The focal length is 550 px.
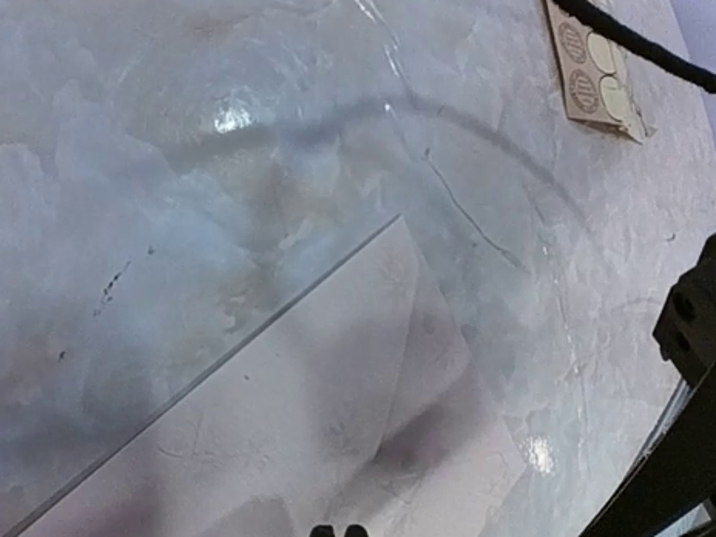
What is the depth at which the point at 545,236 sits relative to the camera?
0.738 feet

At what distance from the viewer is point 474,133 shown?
199 mm

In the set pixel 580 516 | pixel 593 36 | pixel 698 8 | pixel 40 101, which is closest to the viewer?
pixel 40 101

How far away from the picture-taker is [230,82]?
135 millimetres

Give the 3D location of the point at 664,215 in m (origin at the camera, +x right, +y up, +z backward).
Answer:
(0.214, 0.037, -0.340)

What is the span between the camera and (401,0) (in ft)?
0.60

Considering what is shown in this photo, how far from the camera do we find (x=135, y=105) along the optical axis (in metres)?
0.12

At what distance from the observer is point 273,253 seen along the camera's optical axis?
0.455 feet

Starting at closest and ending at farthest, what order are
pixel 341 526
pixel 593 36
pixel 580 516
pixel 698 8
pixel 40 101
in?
pixel 40 101, pixel 341 526, pixel 580 516, pixel 593 36, pixel 698 8

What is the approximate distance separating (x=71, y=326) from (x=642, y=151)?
34.5 cm

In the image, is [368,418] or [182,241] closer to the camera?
[182,241]

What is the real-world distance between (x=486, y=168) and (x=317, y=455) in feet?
0.40

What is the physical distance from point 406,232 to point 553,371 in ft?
0.33

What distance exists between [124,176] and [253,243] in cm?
3.7

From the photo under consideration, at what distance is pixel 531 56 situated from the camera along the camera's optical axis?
0.24 m

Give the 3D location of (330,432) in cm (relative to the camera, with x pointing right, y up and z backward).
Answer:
(-0.7, -4.5, -14.5)

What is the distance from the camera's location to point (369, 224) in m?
0.16

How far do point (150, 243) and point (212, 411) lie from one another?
0.138 ft

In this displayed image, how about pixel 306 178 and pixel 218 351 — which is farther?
pixel 306 178

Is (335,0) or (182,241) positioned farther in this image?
(335,0)

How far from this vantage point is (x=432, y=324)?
0.17 meters

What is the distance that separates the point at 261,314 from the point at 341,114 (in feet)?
0.21

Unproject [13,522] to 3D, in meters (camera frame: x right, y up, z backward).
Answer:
(-0.072, -0.054, -0.090)
